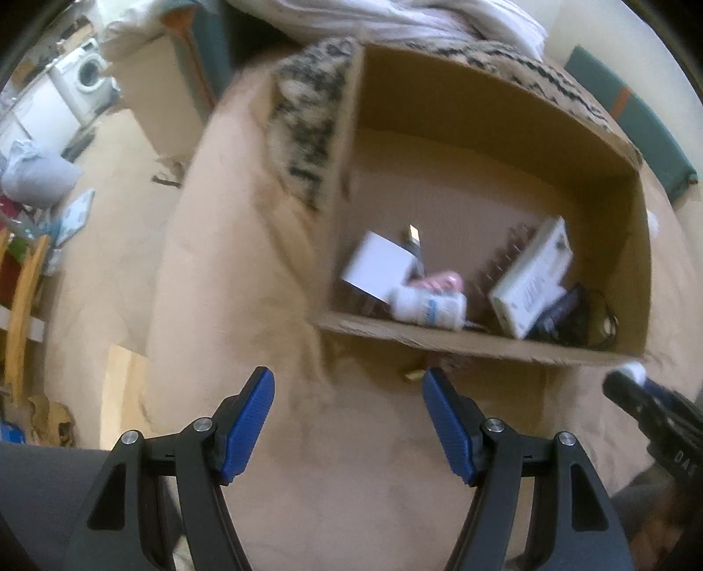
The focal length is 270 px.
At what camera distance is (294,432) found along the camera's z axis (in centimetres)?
18.0

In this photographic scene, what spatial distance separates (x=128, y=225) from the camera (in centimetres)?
76.7

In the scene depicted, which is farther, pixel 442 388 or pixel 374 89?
pixel 374 89

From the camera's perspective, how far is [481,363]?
0.202m

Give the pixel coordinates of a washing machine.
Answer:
(86, 73)

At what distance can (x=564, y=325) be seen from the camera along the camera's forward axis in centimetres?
18.7

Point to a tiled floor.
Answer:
(101, 175)

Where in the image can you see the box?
[346, 145]

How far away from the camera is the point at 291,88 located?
8.62 inches

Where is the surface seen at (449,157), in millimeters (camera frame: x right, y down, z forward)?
(95, -135, 221)

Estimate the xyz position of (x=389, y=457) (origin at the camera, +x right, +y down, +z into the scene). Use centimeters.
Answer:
(3.0, 12.0, 17.7)

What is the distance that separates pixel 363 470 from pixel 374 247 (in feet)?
0.548

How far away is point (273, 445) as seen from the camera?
0.176 m

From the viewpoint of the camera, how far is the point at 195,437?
65 mm

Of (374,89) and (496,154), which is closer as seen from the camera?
(374,89)

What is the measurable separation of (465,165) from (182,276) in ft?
0.942

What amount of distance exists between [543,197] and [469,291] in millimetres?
147

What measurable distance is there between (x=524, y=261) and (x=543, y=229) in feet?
0.166

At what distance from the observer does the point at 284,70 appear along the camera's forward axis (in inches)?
8.85

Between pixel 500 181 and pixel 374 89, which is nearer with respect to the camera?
pixel 374 89
